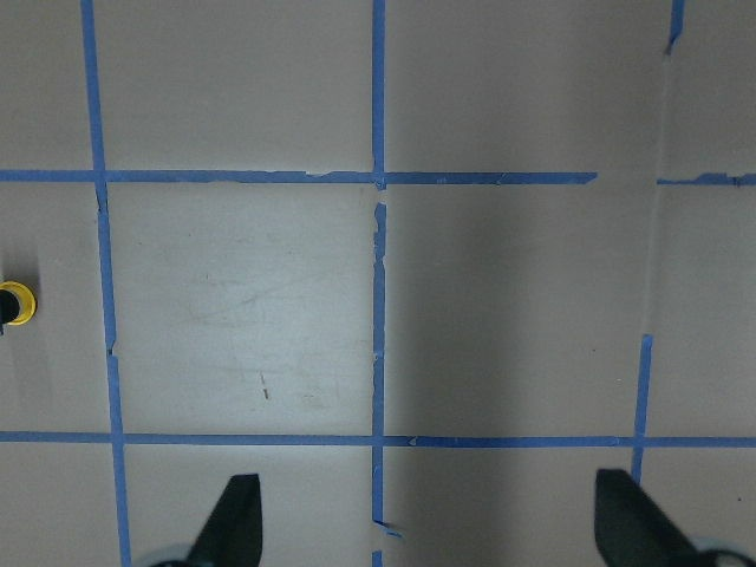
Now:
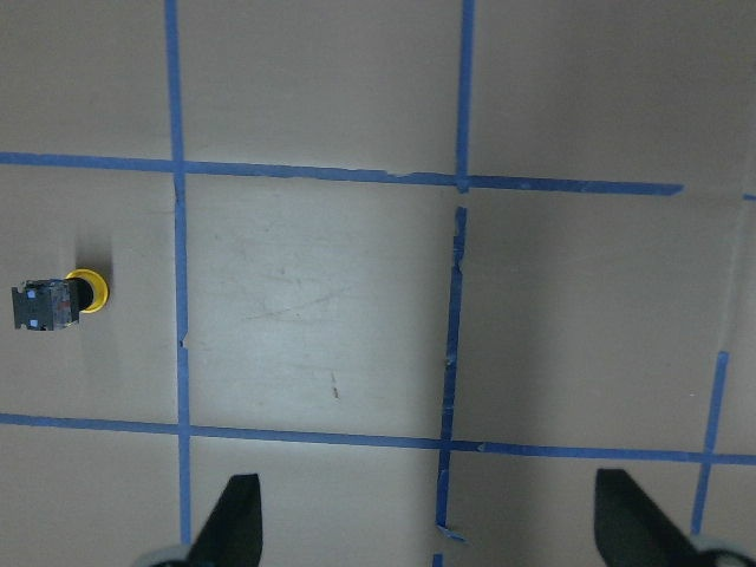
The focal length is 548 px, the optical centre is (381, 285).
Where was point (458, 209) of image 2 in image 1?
[378, 206]
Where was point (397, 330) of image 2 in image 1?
[324, 328]
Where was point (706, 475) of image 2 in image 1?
[639, 459]
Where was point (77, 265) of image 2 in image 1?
[4, 277]
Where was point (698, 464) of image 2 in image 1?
[630, 448]
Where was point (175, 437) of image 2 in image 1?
[109, 446]
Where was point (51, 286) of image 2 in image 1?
out of view
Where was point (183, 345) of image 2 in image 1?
[112, 353]
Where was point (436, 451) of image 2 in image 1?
[369, 448]
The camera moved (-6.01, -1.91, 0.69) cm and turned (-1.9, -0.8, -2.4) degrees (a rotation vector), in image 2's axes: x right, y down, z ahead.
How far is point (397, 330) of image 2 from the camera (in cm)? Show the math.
In image 1: (324, 328)
Lens distortion: small
With the camera's turn undone = (324, 328) rotated by (1.9, 0.8, 2.4) degrees = (330, 307)
Disparity in x = 330 − 397 = -67 px
Pixels from centre = 330 − 381 = -51 px
Depth = (focal length × move right − pixels from centre × move ahead) ÷ disparity = (548 × (-6.01) − (-51) × 0.69) ÷ (-67) = (-3293.48 − (-35.19)) ÷ (-67) = -3258.29 ÷ (-67) = 48.6 cm
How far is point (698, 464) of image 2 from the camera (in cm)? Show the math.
In image 1: (630, 448)
Lens distortion: small
With the camera's turn undone = (630, 448) rotated by (1.9, 0.8, 2.4) degrees = (630, 440)
Disparity in x = 630 − 698 = -68 px
Pixels from centre = 630 − 381 = 249 px
Depth = (focal length × move right − pixels from centre × move ahead) ÷ disparity = (548 × (-6.01) − 249 × 0.69) ÷ (-68) = (-3293.48 − 171.81) ÷ (-68) = -3465.29 ÷ (-68) = 51.0 cm
